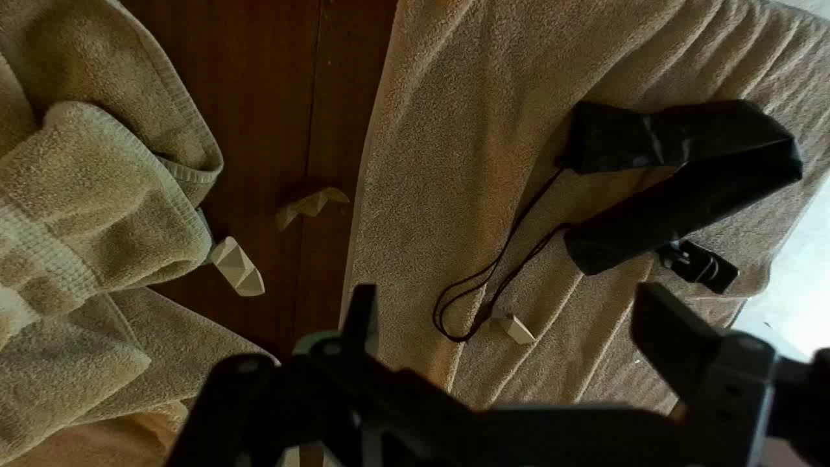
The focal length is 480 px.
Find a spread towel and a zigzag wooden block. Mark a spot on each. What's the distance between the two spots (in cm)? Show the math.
Spread towel: pixel (447, 161), depth ≈ 49.9 cm
Zigzag wooden block: pixel (312, 206), depth ≈ 46.9 cm
Offset across the image ≈ 14.3 cm
Depth offset = 49.9 - 46.9 = 3.0 cm
Total distance = sqrt(offset across the image^2 + depth offset^2) = sqrt(14.3^2 + 3.0^2) = 14.6 cm
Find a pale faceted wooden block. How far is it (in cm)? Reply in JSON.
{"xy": [240, 266], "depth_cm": 48.4}
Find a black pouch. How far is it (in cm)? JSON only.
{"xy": [687, 175], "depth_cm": 55.9}
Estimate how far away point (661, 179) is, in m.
0.579
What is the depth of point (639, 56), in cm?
48.3
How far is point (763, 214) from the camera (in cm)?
67.8
